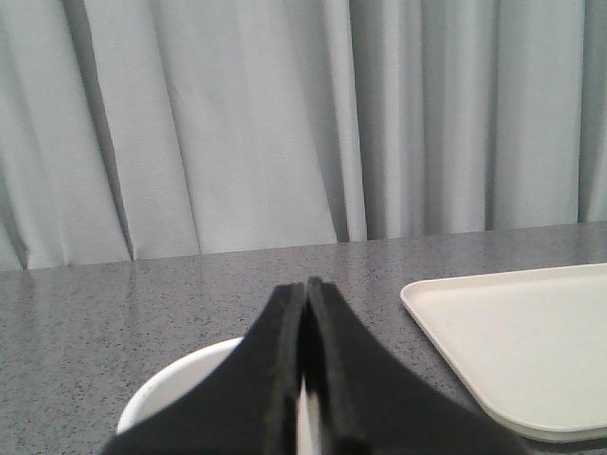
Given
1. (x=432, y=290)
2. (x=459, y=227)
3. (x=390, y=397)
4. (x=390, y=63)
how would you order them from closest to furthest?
1. (x=390, y=397)
2. (x=432, y=290)
3. (x=390, y=63)
4. (x=459, y=227)

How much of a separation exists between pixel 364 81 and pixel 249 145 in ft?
0.596

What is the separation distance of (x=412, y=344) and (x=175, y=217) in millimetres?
371

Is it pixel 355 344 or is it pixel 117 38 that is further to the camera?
pixel 117 38

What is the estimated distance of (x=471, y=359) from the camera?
33.2cm

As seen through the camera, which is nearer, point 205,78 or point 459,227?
point 205,78

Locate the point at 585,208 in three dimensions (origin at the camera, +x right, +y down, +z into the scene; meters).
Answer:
(0.412, 0.003, 0.688)

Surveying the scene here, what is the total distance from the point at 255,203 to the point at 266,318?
0.538 meters

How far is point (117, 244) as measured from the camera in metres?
0.618

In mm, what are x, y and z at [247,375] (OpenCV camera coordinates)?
(-9, 27, 75)

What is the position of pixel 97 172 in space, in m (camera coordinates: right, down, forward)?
(-0.264, -0.044, 0.596)

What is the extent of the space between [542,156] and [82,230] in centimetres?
63.5

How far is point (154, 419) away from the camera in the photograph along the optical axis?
0.205 feet

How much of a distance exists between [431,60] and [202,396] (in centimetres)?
65.5

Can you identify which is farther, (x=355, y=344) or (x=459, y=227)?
(x=459, y=227)

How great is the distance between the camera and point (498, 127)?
67.7 cm

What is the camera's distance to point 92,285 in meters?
0.538

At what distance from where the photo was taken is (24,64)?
1.845 feet

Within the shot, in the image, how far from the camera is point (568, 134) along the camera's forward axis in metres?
0.649

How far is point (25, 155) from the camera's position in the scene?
1.953ft

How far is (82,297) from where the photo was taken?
50.8 centimetres

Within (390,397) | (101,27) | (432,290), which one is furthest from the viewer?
(101,27)

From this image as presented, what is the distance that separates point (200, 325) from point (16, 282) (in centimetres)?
29.8
